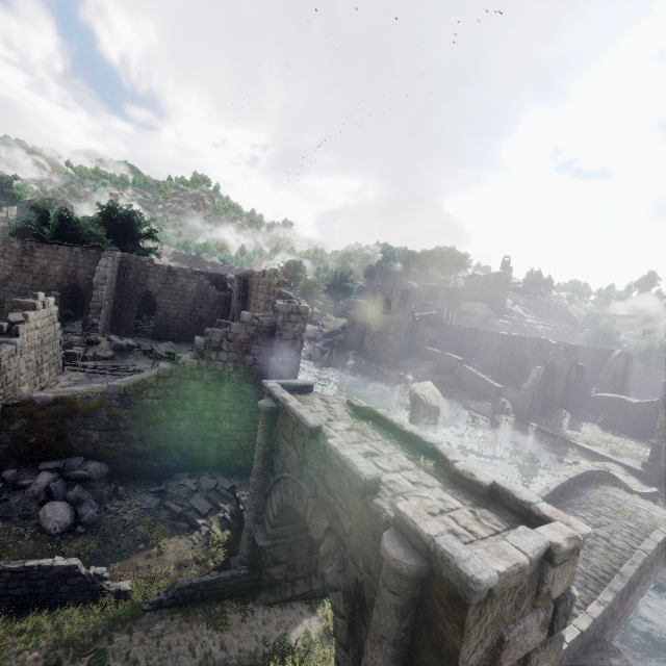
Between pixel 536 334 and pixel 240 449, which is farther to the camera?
pixel 536 334

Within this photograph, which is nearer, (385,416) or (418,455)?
(418,455)

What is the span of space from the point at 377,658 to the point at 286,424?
4815mm

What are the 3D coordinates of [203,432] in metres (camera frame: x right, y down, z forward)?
(-5.22, 4.01, 13.43)

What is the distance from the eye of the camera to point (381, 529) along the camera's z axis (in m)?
4.98

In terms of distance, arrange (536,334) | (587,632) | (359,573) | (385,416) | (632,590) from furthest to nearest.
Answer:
(536,334) → (632,590) → (587,632) → (385,416) → (359,573)

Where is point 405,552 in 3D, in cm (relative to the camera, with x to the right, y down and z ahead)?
(93, 280, 426)

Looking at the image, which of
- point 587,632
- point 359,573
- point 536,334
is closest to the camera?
point 359,573

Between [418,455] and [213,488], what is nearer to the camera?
[418,455]

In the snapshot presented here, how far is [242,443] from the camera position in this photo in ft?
46.3

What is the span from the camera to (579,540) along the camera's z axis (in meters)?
4.53

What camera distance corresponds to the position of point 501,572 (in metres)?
3.71

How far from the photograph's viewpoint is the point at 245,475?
14.3 m

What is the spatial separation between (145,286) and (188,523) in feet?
78.0

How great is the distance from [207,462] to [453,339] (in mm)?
49515

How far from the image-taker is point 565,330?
79.0m

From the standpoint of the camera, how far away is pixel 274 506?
8.56 metres

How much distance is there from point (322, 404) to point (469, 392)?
35609mm

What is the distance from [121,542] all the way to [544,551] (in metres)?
10.8

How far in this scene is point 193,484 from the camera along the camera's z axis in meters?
12.2

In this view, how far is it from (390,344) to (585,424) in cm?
2490

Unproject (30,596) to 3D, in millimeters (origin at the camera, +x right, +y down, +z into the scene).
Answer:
(-6507, 5678, 7168)

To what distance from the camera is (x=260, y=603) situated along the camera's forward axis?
8.85 m
